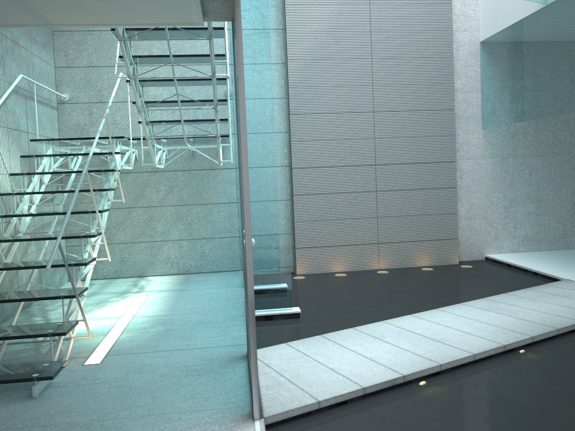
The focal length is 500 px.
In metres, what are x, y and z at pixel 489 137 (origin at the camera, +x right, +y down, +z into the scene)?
(2.53, -0.76, 6.21)

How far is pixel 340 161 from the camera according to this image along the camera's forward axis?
5807 mm

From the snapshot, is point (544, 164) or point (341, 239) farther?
point (544, 164)

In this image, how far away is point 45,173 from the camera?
4099mm

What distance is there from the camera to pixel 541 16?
4.94 meters

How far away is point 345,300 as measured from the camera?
4.53m

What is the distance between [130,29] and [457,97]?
4.07 meters

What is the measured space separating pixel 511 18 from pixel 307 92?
7.76ft

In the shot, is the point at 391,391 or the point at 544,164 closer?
the point at 391,391

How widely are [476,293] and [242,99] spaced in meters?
3.34

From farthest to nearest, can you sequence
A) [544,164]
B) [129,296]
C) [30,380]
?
[544,164], [129,296], [30,380]

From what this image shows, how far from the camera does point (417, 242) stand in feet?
19.6

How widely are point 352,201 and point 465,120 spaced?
1.78 metres

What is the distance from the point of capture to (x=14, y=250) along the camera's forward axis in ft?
12.6

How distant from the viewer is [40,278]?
487 cm

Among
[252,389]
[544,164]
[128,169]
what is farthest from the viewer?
[544,164]

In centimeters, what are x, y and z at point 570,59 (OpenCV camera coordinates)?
(259, -127, 456)

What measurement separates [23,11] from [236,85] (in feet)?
3.77

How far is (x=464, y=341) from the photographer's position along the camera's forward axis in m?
3.14

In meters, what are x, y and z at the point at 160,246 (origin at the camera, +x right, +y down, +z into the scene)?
(-1.48, 0.56, 5.78)

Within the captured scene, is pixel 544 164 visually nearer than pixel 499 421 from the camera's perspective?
No

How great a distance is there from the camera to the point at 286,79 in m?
5.83

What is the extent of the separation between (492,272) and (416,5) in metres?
3.19
